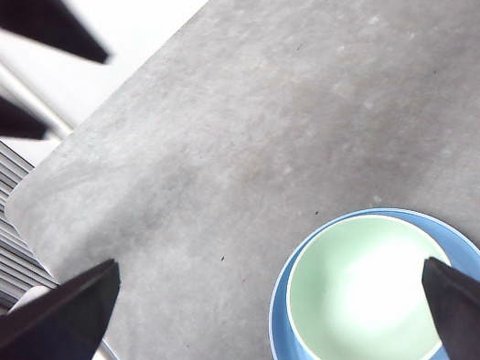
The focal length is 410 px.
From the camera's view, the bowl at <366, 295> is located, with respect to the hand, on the right.
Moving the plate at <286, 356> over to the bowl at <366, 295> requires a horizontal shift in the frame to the right.
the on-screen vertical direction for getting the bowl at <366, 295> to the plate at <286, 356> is down
